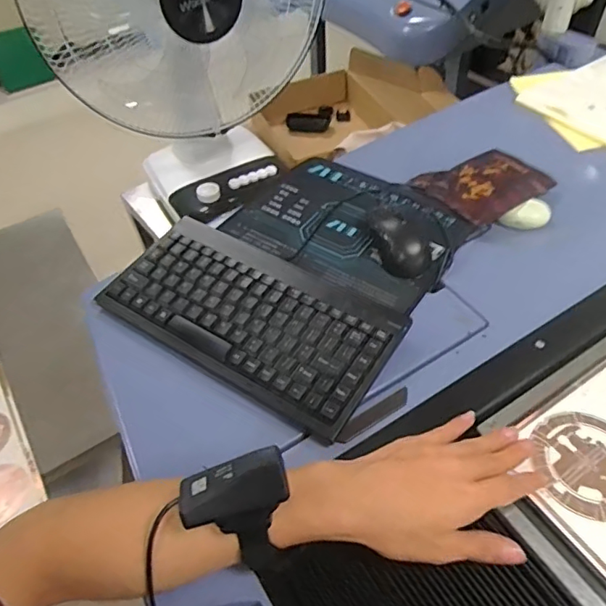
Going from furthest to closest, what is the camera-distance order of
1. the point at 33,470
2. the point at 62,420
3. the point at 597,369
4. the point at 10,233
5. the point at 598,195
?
the point at 10,233
the point at 62,420
the point at 33,470
the point at 598,195
the point at 597,369

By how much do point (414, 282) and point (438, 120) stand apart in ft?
1.109

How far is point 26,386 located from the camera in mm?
916

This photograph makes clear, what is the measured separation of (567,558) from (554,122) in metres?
0.596

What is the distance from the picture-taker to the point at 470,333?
51.4cm

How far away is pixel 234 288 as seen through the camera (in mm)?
533

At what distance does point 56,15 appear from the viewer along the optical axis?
2.544 feet

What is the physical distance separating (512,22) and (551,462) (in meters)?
1.448

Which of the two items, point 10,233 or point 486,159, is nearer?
point 486,159

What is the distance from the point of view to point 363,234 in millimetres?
614

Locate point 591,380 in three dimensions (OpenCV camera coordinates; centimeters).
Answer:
(26.3, 7.1, 47.2)

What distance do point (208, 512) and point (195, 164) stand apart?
2.973ft

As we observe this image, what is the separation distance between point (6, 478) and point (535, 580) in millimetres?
675

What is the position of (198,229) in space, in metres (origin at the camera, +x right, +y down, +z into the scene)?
(-0.120, -0.085, 0.593)

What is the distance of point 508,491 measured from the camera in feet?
1.265

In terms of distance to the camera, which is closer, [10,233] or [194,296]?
[194,296]

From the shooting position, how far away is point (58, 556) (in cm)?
34.7

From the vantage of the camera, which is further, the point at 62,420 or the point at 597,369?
the point at 62,420

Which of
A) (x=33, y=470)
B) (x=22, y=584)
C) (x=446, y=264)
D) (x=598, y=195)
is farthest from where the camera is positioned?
(x=33, y=470)

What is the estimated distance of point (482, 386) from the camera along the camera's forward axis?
47.5cm

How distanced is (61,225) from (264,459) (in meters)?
0.989

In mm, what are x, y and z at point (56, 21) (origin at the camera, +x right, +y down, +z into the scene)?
(-375, -429, 786)

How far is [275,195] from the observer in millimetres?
661
